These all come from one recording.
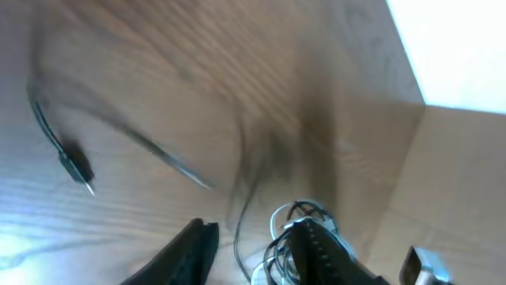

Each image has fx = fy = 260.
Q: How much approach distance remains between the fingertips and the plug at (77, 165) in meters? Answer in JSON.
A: {"estimate_m": 0.121}
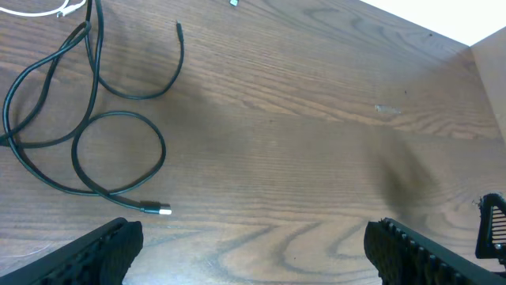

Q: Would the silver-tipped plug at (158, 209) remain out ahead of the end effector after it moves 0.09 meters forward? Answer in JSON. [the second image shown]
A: {"estimate": true}
